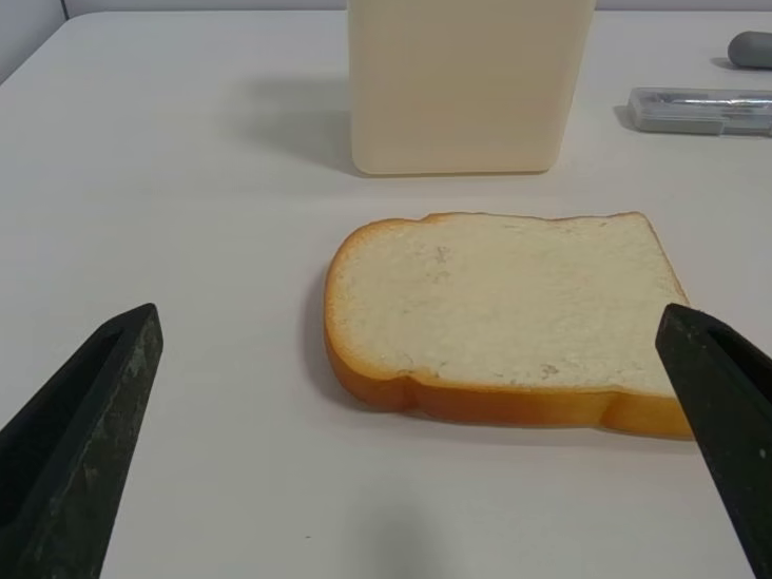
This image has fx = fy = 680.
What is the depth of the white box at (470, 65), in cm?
31.8
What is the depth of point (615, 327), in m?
0.236
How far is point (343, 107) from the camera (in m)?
0.425
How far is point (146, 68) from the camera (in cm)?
48.0
